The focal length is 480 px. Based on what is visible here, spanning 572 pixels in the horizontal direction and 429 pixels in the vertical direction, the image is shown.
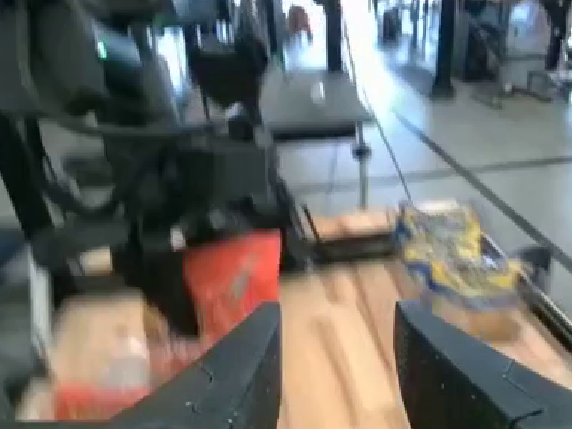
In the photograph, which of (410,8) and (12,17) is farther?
(410,8)

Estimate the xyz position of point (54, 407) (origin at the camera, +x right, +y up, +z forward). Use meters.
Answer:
(-0.297, -0.247, 0.609)

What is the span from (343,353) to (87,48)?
0.538 meters

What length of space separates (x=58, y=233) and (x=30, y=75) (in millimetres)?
85

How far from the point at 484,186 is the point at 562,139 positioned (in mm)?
1170

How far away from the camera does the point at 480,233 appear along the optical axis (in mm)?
767

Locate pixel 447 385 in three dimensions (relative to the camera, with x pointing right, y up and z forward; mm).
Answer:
(26, -27, 75)

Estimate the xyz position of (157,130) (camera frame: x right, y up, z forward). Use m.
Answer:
(-0.082, 0.053, 0.311)

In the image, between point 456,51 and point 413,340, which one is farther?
point 456,51

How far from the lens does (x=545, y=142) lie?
3.775 metres

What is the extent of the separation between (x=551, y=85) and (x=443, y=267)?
4.979 meters

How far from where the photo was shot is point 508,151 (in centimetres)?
363.7

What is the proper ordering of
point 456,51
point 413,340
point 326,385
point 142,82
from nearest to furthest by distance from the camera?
point 413,340
point 142,82
point 326,385
point 456,51

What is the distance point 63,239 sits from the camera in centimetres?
27.3

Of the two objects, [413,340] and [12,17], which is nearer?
[413,340]

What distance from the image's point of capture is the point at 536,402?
0.060 m

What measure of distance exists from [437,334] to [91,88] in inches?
8.87

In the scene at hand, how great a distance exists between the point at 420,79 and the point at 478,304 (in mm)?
5064

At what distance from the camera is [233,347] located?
0.081 meters

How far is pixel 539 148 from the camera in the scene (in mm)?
3659

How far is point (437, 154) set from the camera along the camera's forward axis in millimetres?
3664

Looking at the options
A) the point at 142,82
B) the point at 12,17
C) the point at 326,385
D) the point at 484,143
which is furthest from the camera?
the point at 484,143

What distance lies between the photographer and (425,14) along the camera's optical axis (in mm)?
5174
